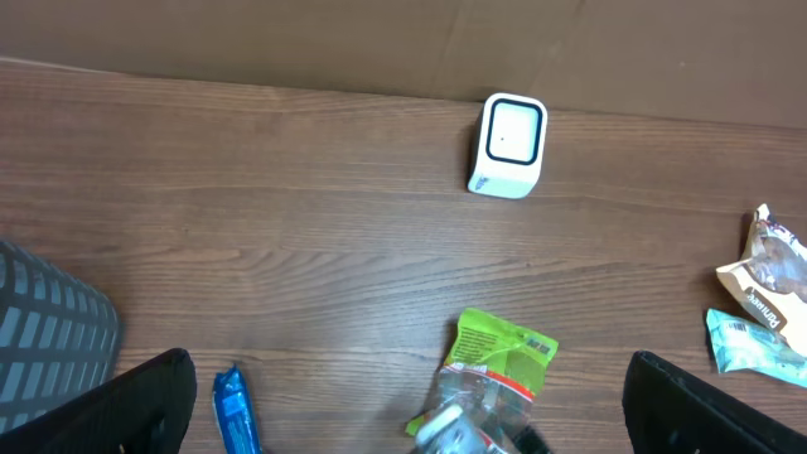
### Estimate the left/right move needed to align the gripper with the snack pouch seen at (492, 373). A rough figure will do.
Right 4 in

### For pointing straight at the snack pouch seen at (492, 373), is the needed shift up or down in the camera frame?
Down

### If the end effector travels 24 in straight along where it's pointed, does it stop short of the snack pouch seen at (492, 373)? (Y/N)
N

